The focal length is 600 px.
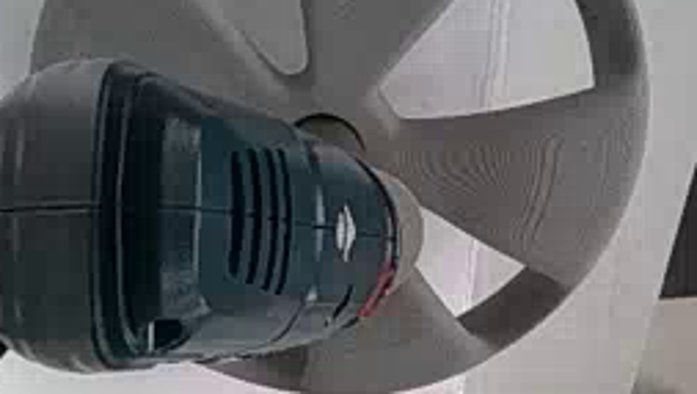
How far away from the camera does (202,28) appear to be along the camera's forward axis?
0.830ft

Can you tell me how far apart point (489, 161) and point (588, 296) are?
985mm

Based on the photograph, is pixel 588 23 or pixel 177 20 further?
pixel 588 23

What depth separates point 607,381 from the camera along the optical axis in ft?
4.15

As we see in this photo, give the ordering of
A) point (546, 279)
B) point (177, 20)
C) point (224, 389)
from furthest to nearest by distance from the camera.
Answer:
point (224, 389) → point (546, 279) → point (177, 20)

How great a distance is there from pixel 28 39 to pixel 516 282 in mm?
298

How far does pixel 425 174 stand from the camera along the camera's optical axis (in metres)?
0.29

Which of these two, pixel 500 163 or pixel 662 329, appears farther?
pixel 662 329

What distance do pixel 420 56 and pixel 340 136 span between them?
9.1 cm

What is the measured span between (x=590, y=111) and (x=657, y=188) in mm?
921

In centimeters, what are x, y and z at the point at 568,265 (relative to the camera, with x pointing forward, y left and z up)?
(29.6, -10.4, -3.3)

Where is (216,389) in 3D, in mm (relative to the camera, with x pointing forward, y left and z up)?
(422, 97, -142)

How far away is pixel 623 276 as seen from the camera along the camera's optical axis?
3.794ft

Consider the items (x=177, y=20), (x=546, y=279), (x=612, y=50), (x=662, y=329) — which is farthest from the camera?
(x=662, y=329)

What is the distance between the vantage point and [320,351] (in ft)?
1.06

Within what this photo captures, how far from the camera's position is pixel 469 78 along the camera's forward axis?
357mm

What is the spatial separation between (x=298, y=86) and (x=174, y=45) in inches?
2.34

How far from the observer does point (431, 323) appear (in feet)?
1.02

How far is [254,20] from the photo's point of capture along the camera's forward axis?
32.1cm

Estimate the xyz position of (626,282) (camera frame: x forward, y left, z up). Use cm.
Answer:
(116.1, -51.2, -16.1)

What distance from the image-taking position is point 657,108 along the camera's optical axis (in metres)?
1.02

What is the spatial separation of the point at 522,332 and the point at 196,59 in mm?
215
